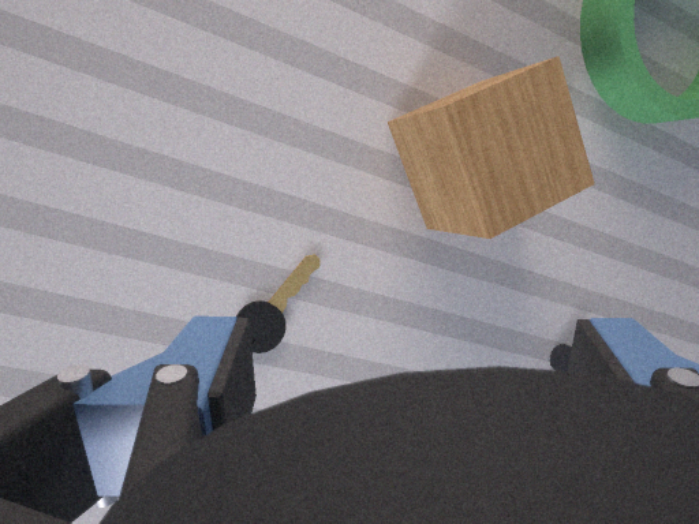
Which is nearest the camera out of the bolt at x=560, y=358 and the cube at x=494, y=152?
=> The cube.
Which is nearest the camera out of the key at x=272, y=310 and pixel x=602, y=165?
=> The key at x=272, y=310.
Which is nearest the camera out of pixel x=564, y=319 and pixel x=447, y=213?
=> Pixel x=447, y=213.
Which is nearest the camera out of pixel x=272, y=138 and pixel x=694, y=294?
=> Pixel x=272, y=138.
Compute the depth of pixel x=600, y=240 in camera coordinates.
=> 0.288 m.
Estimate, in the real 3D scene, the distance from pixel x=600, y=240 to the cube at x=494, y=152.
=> 0.120 m.
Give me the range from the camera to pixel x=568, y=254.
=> 0.282 m.
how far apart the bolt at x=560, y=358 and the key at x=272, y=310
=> 0.151 m.
